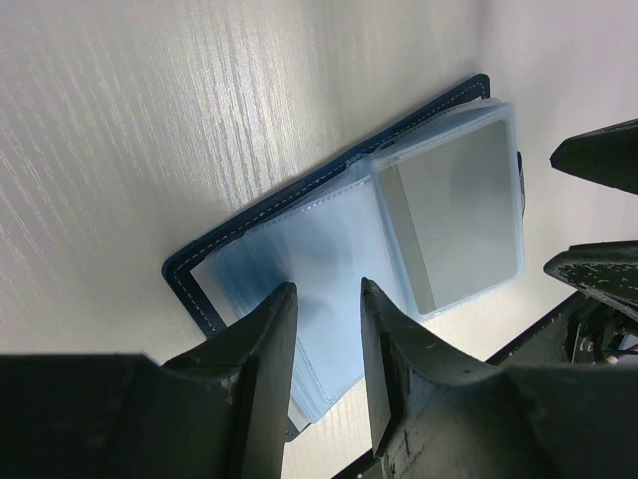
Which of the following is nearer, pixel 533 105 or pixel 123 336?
pixel 123 336

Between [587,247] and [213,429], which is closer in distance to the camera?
[213,429]

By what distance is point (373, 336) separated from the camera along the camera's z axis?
98mm

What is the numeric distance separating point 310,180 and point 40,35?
0.283 feet

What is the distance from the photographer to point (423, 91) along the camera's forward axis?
0.532 feet

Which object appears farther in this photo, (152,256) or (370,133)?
(370,133)

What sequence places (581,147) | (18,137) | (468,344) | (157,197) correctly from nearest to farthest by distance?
(18,137) → (157,197) → (581,147) → (468,344)

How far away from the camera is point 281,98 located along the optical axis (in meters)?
0.13

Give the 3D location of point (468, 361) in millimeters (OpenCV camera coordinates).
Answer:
(27, 23, 74)

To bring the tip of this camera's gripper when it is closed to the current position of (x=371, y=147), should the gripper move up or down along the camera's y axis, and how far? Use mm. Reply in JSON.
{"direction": "up", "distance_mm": 56}

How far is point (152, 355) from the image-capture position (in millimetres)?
134

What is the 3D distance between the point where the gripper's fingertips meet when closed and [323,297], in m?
0.01

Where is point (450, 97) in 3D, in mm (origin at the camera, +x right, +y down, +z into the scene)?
(55, -62, 169)

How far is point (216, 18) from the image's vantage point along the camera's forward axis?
11.1 centimetres

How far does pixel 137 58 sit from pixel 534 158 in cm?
21.2

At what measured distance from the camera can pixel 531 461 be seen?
29mm

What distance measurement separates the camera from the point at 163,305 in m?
0.13

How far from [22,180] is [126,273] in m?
0.04

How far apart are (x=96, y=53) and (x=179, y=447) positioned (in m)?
0.10

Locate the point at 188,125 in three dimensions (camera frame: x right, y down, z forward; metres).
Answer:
(-0.041, -0.034, 0.116)

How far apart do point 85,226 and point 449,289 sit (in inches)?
6.04

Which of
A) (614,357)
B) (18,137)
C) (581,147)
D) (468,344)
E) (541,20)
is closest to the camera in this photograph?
(18,137)

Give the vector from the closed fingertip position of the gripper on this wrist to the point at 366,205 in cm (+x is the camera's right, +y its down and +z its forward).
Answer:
(1.6, -3.3, 0.7)

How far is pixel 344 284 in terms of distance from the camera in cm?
16.4

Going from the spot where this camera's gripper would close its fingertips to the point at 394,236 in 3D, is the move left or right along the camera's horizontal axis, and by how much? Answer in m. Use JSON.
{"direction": "right", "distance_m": 0.029}

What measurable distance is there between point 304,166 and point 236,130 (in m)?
0.03

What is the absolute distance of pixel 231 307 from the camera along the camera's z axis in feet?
0.47
